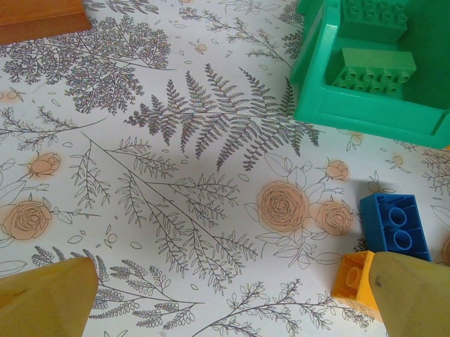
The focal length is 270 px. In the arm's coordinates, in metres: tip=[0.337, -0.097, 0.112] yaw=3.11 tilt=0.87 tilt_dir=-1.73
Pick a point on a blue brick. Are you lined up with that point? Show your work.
Blue brick: at (391, 219)
Going straight down, the gripper lands at: (209, 278)
Offset right in the image ≈ 0.123 m
Offset up in the image ≈ 0.036 m
Image right, in the arm's axes = (cos(yaw), sin(yaw)) = (cos(3.11), sin(3.11)) = (-1.000, 0.032)
Image up, in the arm's axes = (-sin(yaw), cos(yaw)) = (-0.032, -1.000)
Move = offset right × image right + offset up × image up = 0.123 × (-1.000, 0.032) + 0.036 × (-0.032, -1.000) = (-0.124, -0.032) m
New position = tip + move = (0.337, -0.097) + (-0.124, -0.032) = (0.213, -0.129) m
Length of the move = √((-0.124)² + (-0.032)²) = 0.128 m
Lined up (within 0.02 m)? 0.128 ≥ 0.02, so no
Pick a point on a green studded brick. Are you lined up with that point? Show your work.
Green studded brick: at (368, 20)
Going straight down, the gripper lands at: (209, 278)
Offset right in the image ≈ 0.145 m
Offset up in the image ≈ 0.228 m
Image right, in the arm's axes = (cos(yaw), sin(yaw)) = (cos(3.11), sin(3.11)) = (-1.000, 0.032)
Image up, in the arm's axes = (-sin(yaw), cos(yaw)) = (-0.032, -1.000)
Move = offset right × image right + offset up × image up = 0.145 × (-1.000, 0.032) + 0.228 × (-0.032, -1.000) = (-0.152, -0.223) m
New position = tip + move = (0.337, -0.097) + (-0.152, -0.223) = (0.185, -0.320) m
Length of the move = √((-0.152)² + (-0.223)²) = 0.270 m
Lined up (within 0.02 m)? 0.270 ≥ 0.02, so no
